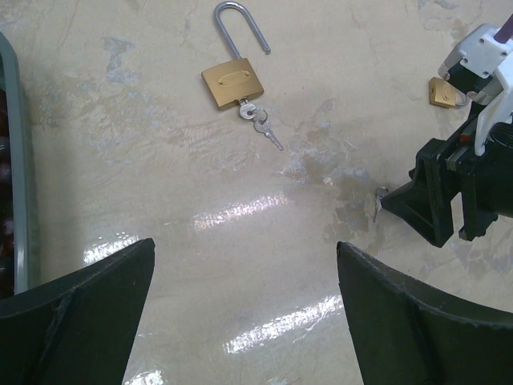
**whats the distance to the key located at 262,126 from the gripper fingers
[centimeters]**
Approximately 23.0 centimeters

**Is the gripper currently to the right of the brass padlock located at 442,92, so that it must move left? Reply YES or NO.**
NO

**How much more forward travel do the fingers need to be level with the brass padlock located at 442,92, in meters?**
Approximately 0.290 meters

